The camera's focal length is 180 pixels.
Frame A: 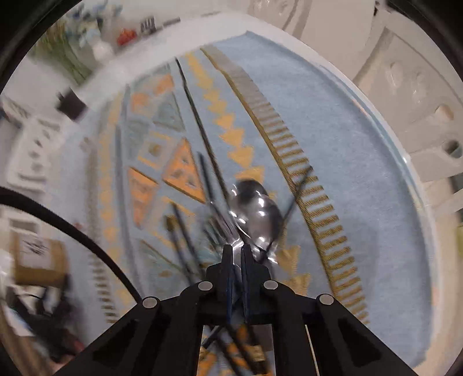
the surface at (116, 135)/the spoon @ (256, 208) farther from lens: surface at (116, 135)
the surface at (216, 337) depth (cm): 14
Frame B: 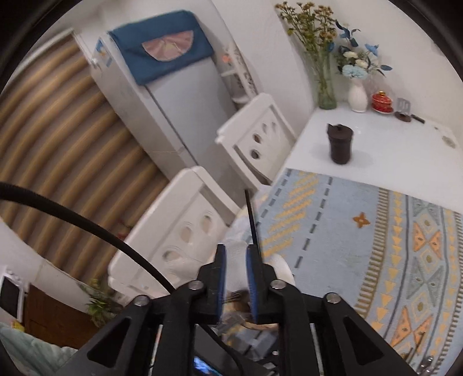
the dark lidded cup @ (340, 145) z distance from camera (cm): 40
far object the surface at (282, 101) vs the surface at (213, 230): surface at (282, 101)
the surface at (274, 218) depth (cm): 42
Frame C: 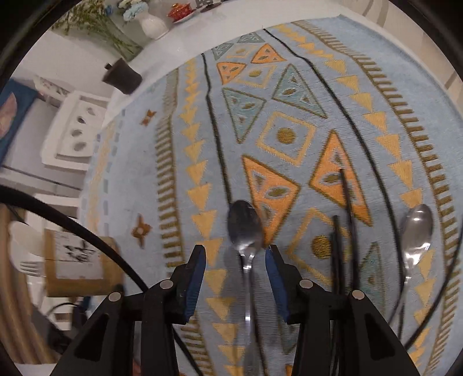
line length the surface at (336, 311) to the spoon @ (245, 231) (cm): 9
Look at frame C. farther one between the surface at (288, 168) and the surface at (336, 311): surface at (288, 168)
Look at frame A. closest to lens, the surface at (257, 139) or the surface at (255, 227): surface at (255, 227)
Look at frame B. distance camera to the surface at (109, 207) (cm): 118
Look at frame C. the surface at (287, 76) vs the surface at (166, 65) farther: surface at (166, 65)
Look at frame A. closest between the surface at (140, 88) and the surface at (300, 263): surface at (300, 263)
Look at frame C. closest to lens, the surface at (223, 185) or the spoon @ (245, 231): spoon @ (245, 231)
